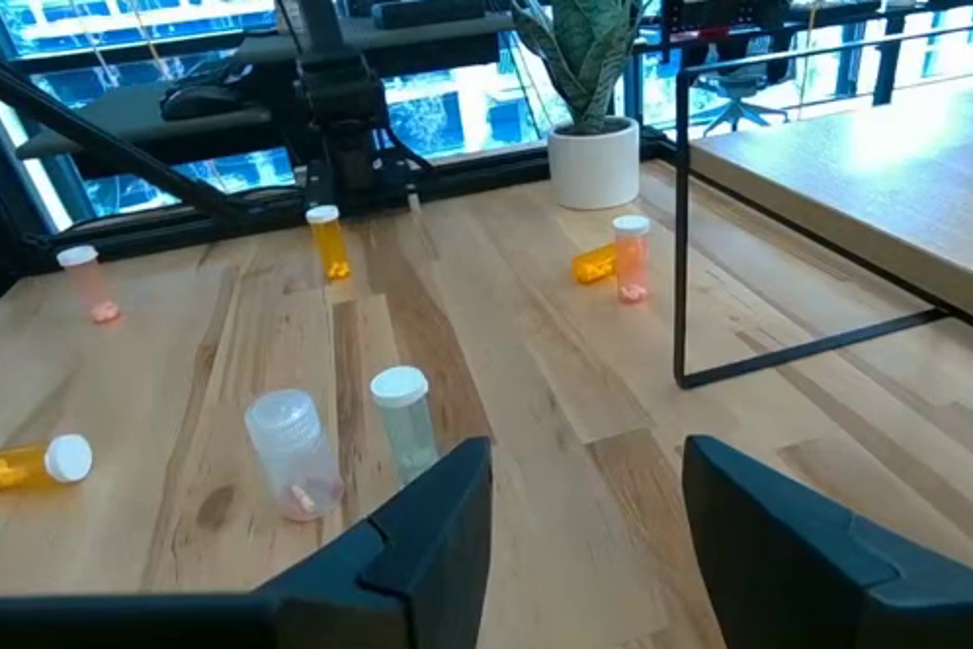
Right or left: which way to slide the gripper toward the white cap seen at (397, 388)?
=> left
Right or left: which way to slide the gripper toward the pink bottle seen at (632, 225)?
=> right
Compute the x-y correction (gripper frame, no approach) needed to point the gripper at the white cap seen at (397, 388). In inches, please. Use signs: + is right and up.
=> (-3.2, -2.8)
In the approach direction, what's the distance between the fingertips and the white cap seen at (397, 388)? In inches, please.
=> 7.5
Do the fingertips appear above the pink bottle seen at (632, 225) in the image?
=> no
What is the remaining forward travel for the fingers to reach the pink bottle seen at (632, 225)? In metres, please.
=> 0.364
